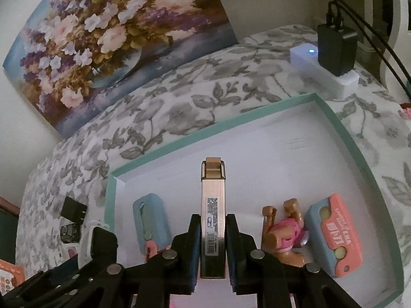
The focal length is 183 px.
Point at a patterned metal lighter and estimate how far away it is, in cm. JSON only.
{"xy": [213, 217], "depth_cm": 10.9}
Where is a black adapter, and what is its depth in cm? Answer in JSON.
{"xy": [337, 51], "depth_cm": 14.0}
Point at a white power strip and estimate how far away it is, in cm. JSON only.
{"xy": [323, 75], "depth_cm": 18.8}
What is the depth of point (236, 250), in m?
0.080
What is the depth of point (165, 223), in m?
0.188
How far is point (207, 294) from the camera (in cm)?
14.8
